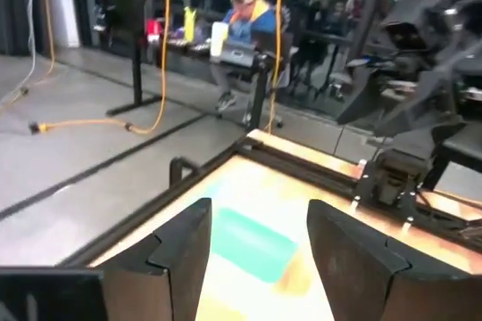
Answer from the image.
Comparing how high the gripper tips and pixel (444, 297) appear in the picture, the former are higher.
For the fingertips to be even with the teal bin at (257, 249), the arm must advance 12 inches.
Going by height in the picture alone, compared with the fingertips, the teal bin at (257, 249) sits lower.
